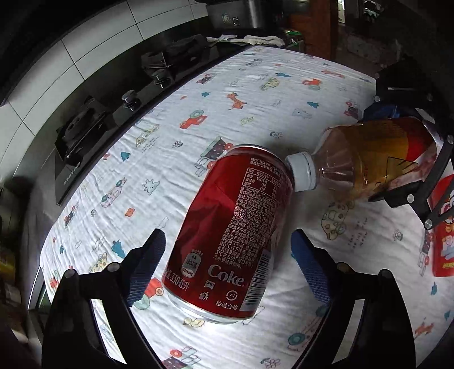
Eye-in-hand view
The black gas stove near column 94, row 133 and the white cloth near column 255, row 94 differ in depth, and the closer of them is the white cloth.
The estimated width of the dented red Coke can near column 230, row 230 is 5.7 cm.
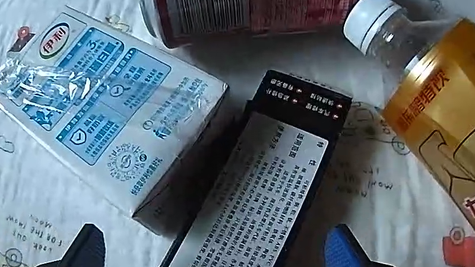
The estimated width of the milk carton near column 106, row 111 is 6.2 cm.
